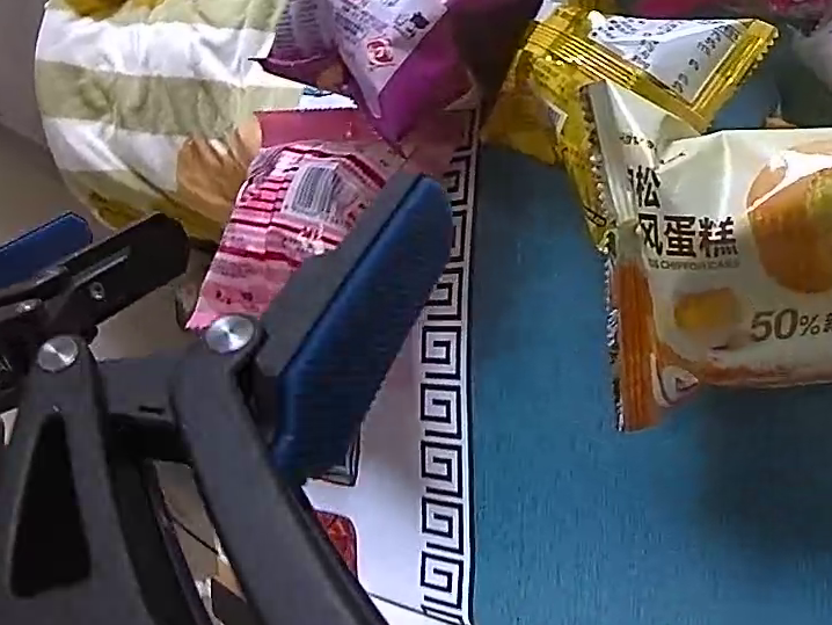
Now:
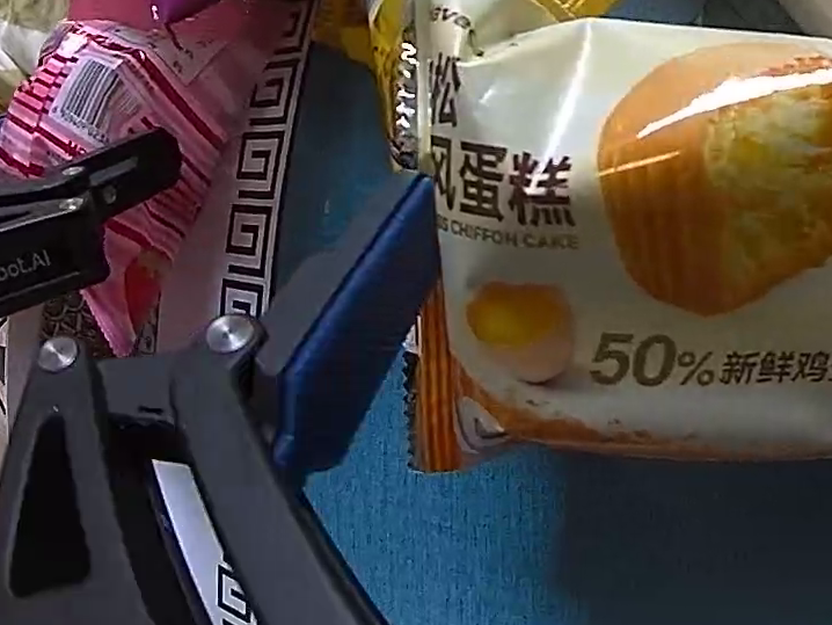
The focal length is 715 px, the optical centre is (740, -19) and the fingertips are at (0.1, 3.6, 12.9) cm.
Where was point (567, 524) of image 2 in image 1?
[712, 452]
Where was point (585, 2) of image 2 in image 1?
[706, 105]
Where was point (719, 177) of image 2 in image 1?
[814, 217]
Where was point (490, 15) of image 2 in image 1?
[660, 134]
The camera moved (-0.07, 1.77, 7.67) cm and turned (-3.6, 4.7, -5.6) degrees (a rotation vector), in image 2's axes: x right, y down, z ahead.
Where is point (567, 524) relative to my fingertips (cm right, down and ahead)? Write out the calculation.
Same point in image 1: (712, 452)
Lens distortion: too large to triangulate
Estimated depth: about 11.7 cm
Right of the camera: about -3.7 cm
Down from the camera: about 11.6 cm
From the fingertips = (right, down, depth) - fingertips = (-3.7, 11.6, 11.7) - (0.1, 3.6, 12.9) = (-3.8, 8.0, -1.2) cm
Would closing now pinch that exact spot? no
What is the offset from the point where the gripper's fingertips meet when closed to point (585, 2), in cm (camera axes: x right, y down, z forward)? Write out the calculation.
Same point in image 1: (706, 105)
Lens distortion: small
With the camera's turn undone = (706, 105) rotated by (3.6, -4.7, 5.6) degrees = (638, 53)
Disparity in x = 638 - 585 = 53 px
Pixels from centre = 638 - 740 = -102 px
Depth = (focal length * move right - pixels from centre * move ahead) / disparity = (715 * (-0.07) - (-102) * 7.67) / 53 = (-50.05 - (-782.34)) / 53 = 732.29 / 53 = 13.8 cm
Right of the camera = (x - centre x) * depth / focal length = (585 - 740) * 13.8 / 715 = -3.0 cm
Down from the camera = (y - centre y) * depth / focal length = (2 - (-19)) * 13.8 / 715 = 0.4 cm
From the fingertips = (right, down, depth) - fingertips = (-3.0, 0.4, 13.8) - (0.1, 3.6, 12.9) = (-3.1, -3.2, 0.9) cm
Would closing now pinch that exact spot? no
